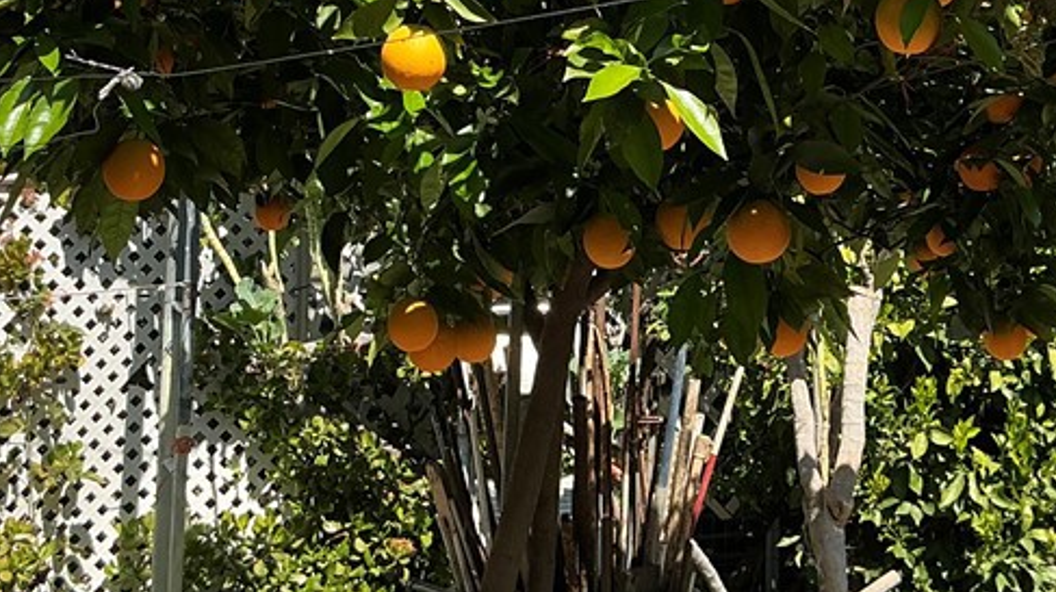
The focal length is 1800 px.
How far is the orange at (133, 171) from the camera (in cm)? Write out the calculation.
Edges: (133, 137), (133, 204)
Actual size ≈ 8.5 cm
Size in pixels = 204 - 137 = 67 px
Depth = focal length × actual size / size in pixels = 1800 × 8.5 / 67 = 228.4 cm
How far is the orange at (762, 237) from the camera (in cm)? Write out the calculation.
Edges: (724, 232), (792, 232)
Actual size ≈ 8.2 cm
Size in pixels = 792 - 724 = 68 px
Depth = focal length × actual size / size in pixels = 1800 × 8.2 / 68 = 217.1 cm
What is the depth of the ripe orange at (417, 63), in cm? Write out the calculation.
Edges: (379, 58), (447, 58)
Actual size ≈ 8.3 cm
Size in pixels = 447 - 379 = 68 px
Depth = focal length × actual size / size in pixels = 1800 × 8.3 / 68 = 219.7 cm
